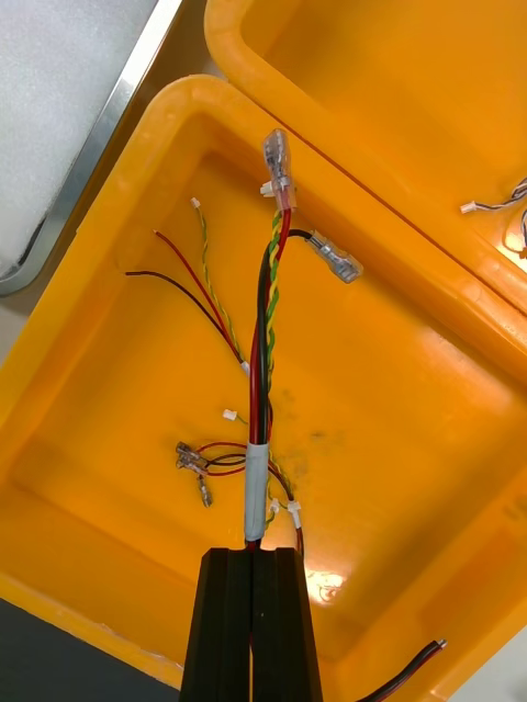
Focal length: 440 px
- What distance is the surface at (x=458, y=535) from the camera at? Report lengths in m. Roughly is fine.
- Looks like 0.32 m.
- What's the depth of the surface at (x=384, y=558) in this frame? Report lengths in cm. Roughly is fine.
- Around 32 cm.
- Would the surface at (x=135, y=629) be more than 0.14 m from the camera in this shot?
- yes
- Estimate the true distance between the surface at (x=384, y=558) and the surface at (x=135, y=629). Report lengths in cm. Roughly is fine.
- Estimated: 18 cm.
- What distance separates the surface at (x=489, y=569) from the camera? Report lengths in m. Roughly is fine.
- It's about 0.29 m away.
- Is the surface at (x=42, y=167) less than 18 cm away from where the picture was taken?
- no
